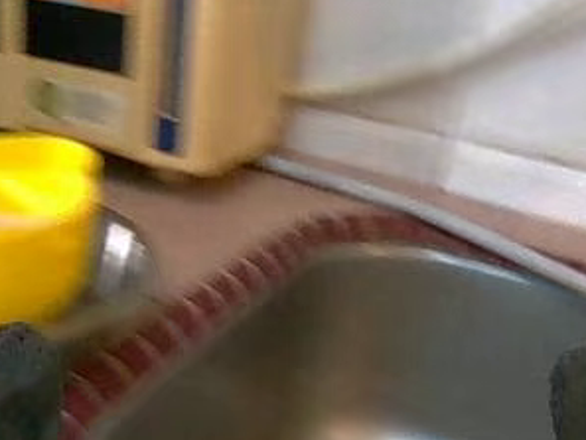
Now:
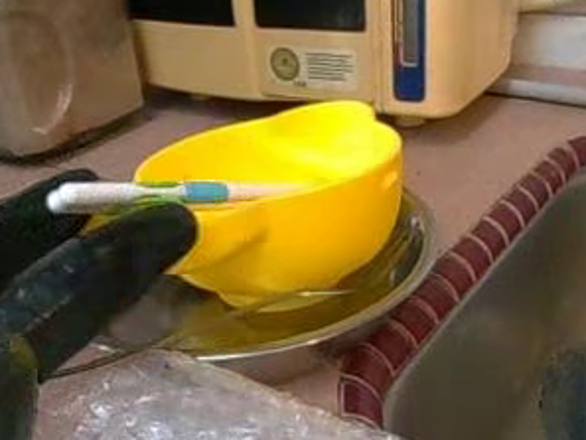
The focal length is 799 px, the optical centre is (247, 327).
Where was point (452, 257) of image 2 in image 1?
[187, 306]
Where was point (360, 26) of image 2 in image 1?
[127, 73]
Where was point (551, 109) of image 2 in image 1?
[305, 189]
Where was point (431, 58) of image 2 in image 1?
[192, 117]
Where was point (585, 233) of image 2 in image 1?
[322, 308]
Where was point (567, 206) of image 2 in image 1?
[307, 279]
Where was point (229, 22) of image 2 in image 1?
out of view
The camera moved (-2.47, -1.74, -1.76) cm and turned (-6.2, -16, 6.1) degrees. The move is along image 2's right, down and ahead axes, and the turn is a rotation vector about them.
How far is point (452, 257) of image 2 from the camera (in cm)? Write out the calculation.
Same point in image 1: (187, 306)
Lens distortion: small
With the camera's turn undone = (187, 306) rotated by (6.2, 16, -6.1) degrees = (406, 212)
Disparity in x = 406 − 452 = -46 px
Pixels from centre = 406 − 247 = 159 px
Depth = (focal length × move right − pixels from centre × move ahead) ÷ disparity = (799 × (-2.47) − 159 × (-1.76)) ÷ (-46) = (-1973.53 − (-279.84)) ÷ (-46) = -1693.69 ÷ (-46) = 36.8 cm
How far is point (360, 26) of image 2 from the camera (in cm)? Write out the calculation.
Same point in image 1: (127, 73)
Lens distortion: small
With the camera's turn undone = (127, 73) rotated by (6.2, 16, -6.1) degrees = (319, -21)
Disparity in y = -21 − 26 = -47 px
Pixels from centre = -21 − 327 = -348 px
Depth = (focal length × move down − pixels from centre × move ahead) ÷ disparity = (799 × (-1.74) − (-348) × (-1.76)) ÷ (-47) = (-1390.26 − 612.48) ÷ (-47) = -2002.74 ÷ (-47) = 42.6 cm
